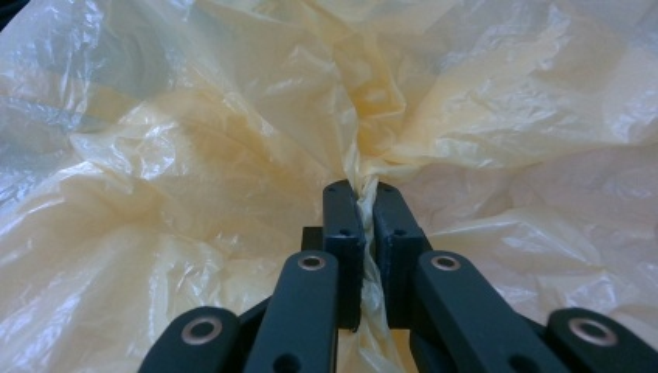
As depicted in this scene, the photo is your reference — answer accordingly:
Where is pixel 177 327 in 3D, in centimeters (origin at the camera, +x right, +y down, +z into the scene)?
(-2.6, 2.4, 5.8)

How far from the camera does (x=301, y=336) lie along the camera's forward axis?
53 millimetres

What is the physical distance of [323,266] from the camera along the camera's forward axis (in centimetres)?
7.2

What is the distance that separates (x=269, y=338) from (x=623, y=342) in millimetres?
56

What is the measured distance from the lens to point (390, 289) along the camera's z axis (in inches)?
3.23

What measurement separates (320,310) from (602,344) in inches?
1.78

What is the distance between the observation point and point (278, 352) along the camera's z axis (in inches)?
1.98

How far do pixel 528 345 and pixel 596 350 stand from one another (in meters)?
0.012

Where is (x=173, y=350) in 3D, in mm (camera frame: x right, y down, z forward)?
(-25, 26, 53)

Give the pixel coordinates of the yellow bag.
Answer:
(233, 156)

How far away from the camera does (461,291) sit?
6.3 centimetres

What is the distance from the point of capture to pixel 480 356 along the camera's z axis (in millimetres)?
48

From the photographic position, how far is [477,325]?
54 mm

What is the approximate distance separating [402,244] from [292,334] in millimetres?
36

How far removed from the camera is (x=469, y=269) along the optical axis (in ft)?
0.229
